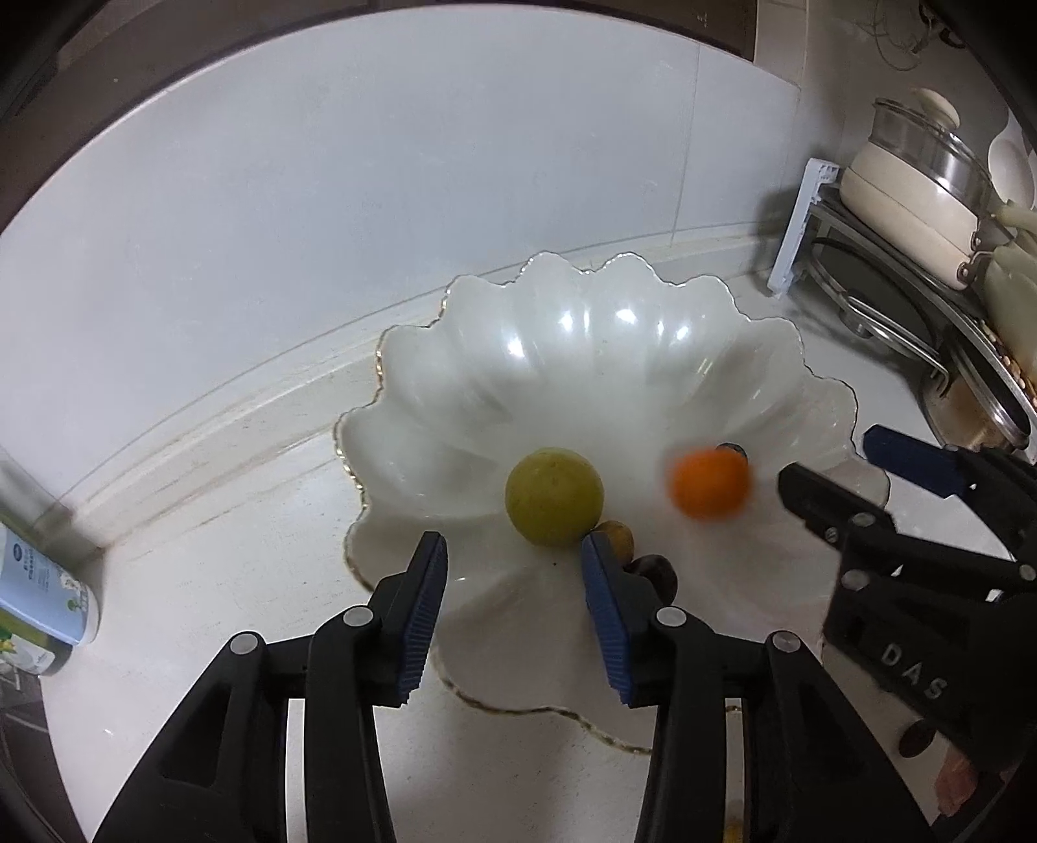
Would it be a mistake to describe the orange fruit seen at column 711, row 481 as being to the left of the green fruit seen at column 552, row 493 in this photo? Yes
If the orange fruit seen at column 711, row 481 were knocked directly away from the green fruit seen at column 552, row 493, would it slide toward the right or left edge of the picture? Right
